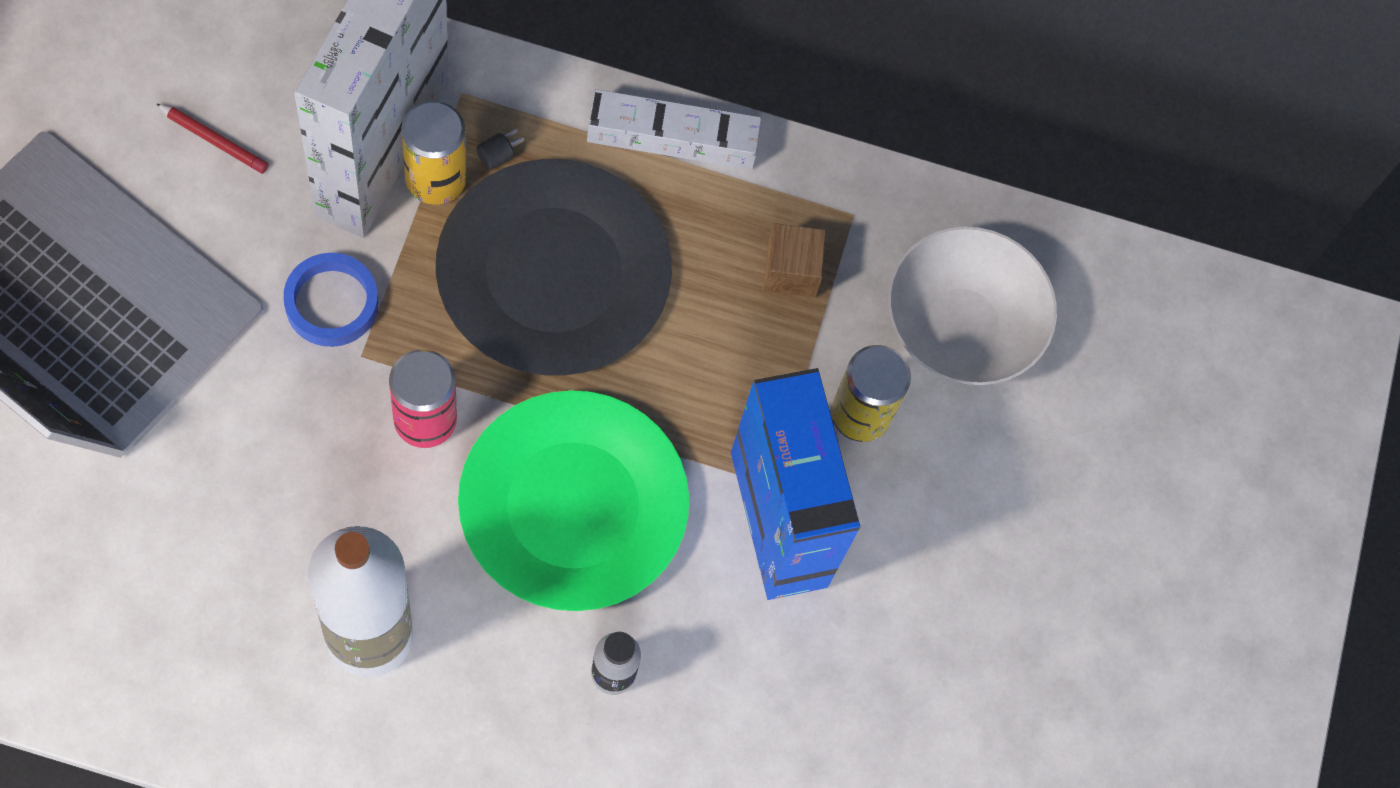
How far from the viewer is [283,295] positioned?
2.36 metres

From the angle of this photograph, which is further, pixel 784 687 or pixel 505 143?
pixel 505 143

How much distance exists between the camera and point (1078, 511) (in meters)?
2.38

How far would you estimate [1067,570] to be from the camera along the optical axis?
2.35m

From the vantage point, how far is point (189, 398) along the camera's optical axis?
7.653ft

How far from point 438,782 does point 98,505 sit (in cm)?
45.0

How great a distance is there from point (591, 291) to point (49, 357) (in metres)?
0.57

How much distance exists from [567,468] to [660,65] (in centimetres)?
88.2

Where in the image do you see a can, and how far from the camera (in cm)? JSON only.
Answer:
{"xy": [423, 398], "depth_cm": 222.6}

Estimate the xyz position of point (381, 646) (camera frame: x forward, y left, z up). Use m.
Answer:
(2.145, 0.305, -0.241)

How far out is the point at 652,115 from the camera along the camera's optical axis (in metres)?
2.45

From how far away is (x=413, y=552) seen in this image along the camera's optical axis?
229.7 cm

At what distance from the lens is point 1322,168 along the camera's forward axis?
2.81 m

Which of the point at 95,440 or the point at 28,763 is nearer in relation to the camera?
the point at 95,440

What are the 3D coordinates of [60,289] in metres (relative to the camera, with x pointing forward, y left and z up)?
(2.349, 0.669, 0.109)

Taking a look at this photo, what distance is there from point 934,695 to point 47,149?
3.620 feet

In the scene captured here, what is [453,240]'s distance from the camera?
2404 mm

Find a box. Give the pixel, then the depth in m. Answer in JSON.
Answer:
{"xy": [367, 102], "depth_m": 2.190}
